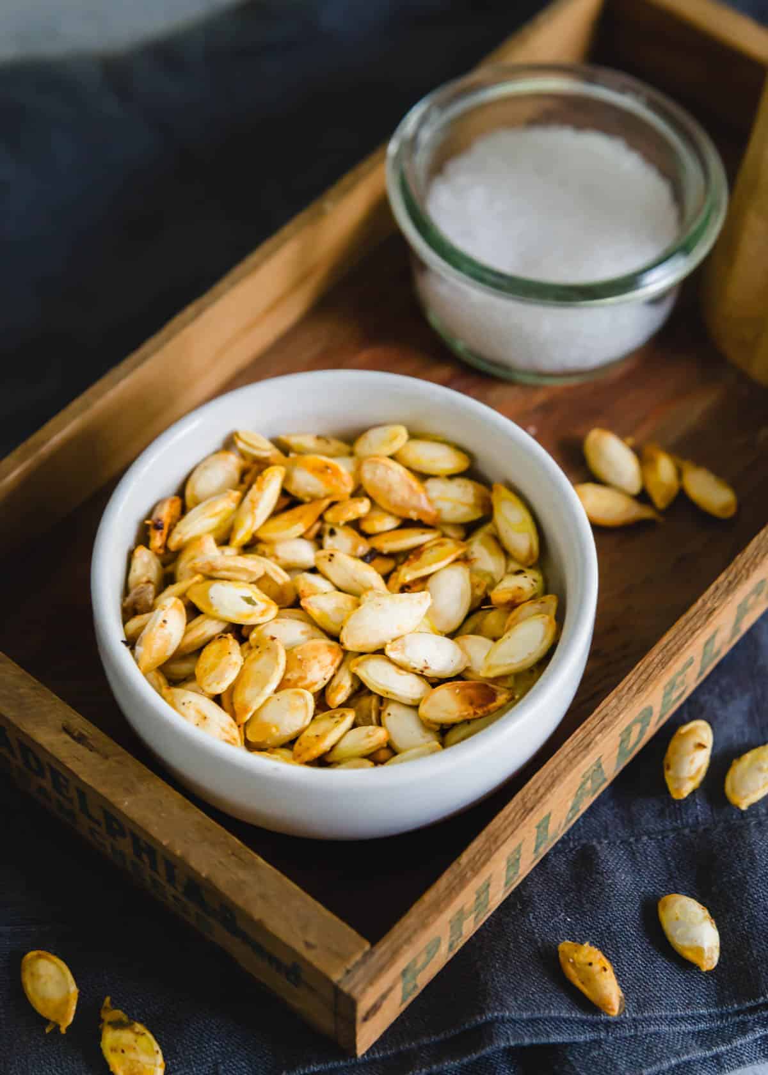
Give me the range from the camera to the glass jar rim seen at (583, 86). -> 582 millimeters
Give me the range from the camera to the clear glass jar seen at (545, 306). -> 523 millimeters
Give me the range from the camera to the pile of roasted seeds seen at (339, 599). -> 472 millimeters
Give me the range from the camera to the white ceramic bowl seen at (350, 787). -> 433 millimeters
